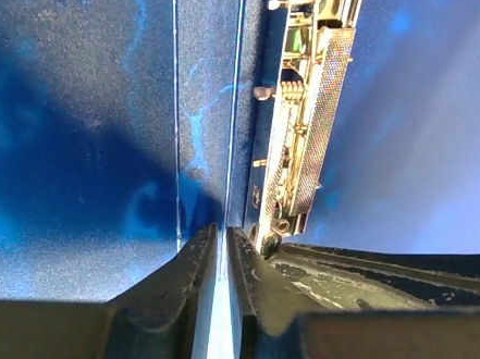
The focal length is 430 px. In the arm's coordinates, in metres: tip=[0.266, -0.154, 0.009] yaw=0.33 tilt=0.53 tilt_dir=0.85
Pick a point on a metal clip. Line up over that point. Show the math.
Metal clip: at (319, 11)
Spot straight below the gripper: (215, 233)
Offset right in the picture ≈ 0.030 m
Offset up in the picture ≈ 0.073 m
Picture right, in the arm's axes = (cos(yaw), sin(yaw)) = (cos(0.33), sin(0.33)) = (0.946, 0.324)
Picture up, in the arm's axes = (-sin(yaw), cos(yaw)) = (-0.324, 0.946)
Move = offset right * picture right + offset up * picture up = 0.030 * (0.946, 0.324) + 0.073 * (-0.324, 0.946) = (0.005, 0.079) m
Goal = tip + move = (0.266, -0.154) + (0.005, 0.079) = (0.271, -0.075) m
Length of the move = sqrt(0.005^2 + 0.079^2) = 0.079 m
Lined up before moving (within 0.02 m)? 0.079 >= 0.02, so no
